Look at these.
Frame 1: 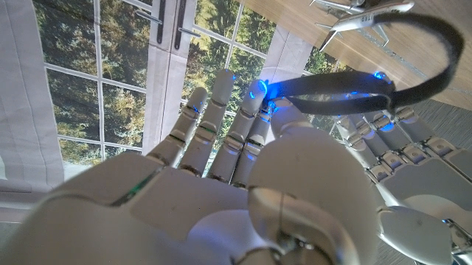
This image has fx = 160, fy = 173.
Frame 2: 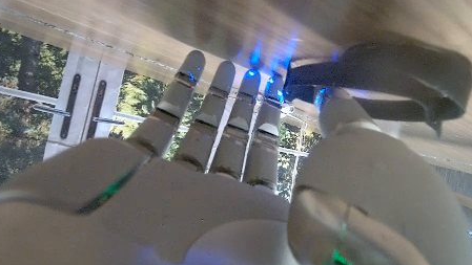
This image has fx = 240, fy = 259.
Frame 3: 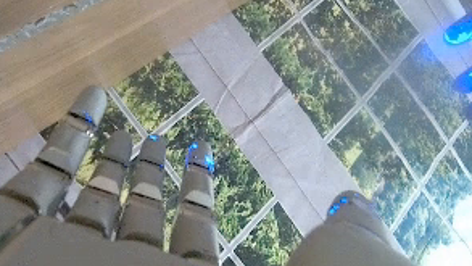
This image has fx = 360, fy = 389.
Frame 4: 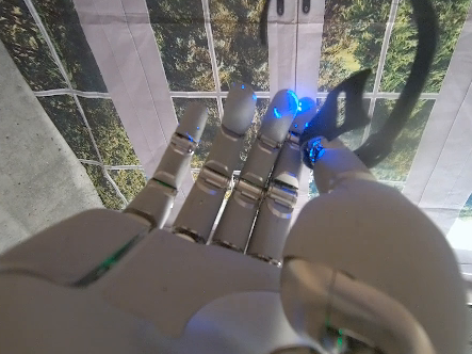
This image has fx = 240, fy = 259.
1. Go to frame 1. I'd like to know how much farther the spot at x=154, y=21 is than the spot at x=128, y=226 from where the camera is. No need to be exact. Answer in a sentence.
Along the depth axis, the spot at x=154, y=21 lies beyond the spot at x=128, y=226 by 37 centimeters.
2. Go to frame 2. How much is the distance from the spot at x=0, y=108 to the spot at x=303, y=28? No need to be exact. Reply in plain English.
Straight-line distance, the spot at x=0, y=108 to the spot at x=303, y=28: 59 centimeters.
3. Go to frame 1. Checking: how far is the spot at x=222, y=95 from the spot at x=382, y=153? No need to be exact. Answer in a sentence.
The distance separating the spot at x=222, y=95 and the spot at x=382, y=153 is roughly 20 centimeters.
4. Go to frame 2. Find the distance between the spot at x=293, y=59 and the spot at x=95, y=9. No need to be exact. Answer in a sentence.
A straight line from the spot at x=293, y=59 to the spot at x=95, y=9 would be 13 centimeters long.
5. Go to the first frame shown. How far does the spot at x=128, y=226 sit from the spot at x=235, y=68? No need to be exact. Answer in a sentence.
The distance of the spot at x=235, y=68 from the spot at x=128, y=226 is about 51 centimeters.
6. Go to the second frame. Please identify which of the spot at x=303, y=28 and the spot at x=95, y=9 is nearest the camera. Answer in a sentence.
Of the spot at x=303, y=28 and the spot at x=95, y=9, the camera is closer to the spot at x=303, y=28.
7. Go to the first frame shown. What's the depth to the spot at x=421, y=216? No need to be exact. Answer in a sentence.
Looking through the camera, the spot at x=421, y=216 is about 15 centimeters away.
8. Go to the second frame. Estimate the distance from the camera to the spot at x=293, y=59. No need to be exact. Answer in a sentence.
The spot at x=293, y=59 has a depth from the camera of 12 centimeters.
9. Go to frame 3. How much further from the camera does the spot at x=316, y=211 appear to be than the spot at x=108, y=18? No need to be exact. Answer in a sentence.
The camera's distance to the spot at x=316, y=211 is greater than its distance to the spot at x=108, y=18 by 32 centimeters.
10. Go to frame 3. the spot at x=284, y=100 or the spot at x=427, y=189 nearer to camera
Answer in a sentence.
In the comparison between the spot at x=284, y=100 and the spot at x=427, y=189, the closer to the camera is the spot at x=284, y=100.
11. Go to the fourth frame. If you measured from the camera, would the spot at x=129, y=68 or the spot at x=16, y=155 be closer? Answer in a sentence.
Looking at the spot at x=129, y=68 and the spot at x=16, y=155, what sits nearer the lens is the spot at x=129, y=68.
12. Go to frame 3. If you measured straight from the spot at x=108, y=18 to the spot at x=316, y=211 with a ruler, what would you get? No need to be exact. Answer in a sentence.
The real-world distance between the spot at x=108, y=18 and the spot at x=316, y=211 is approximately 45 centimeters.
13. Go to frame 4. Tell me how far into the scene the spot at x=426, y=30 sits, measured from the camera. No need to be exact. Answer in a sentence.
In camera coordinates, the spot at x=426, y=30 has a depth of 38 centimeters.
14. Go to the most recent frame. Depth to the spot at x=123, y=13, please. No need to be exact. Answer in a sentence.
Relative to the camera, the spot at x=123, y=13 sits at a depth of 50 centimeters.
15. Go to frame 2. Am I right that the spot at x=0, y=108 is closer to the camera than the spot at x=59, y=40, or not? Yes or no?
No
